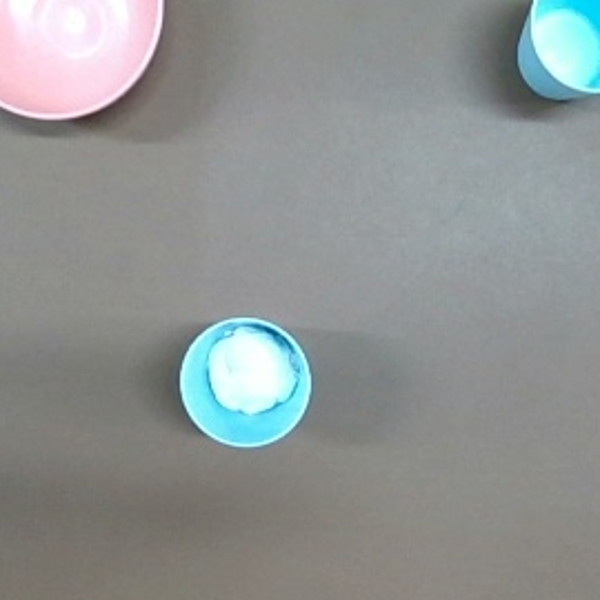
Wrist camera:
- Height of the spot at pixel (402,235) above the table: 0 mm
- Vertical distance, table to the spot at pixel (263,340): 21 mm
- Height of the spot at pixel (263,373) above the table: 21 mm
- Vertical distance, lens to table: 578 mm
